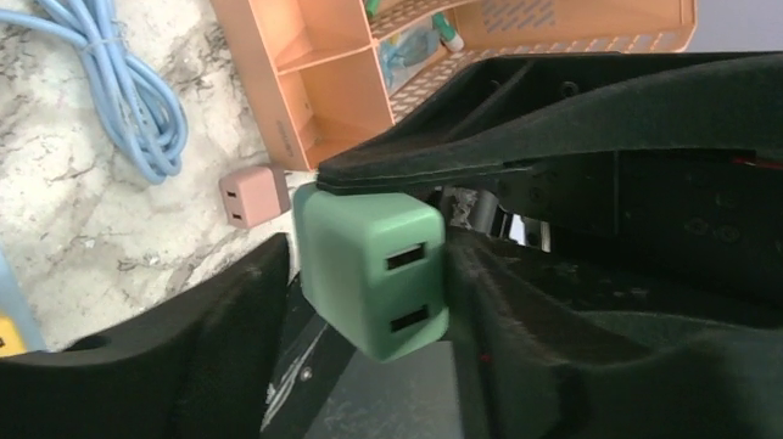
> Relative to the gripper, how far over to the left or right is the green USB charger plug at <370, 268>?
0.2cm right
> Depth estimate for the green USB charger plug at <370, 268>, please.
13.2cm
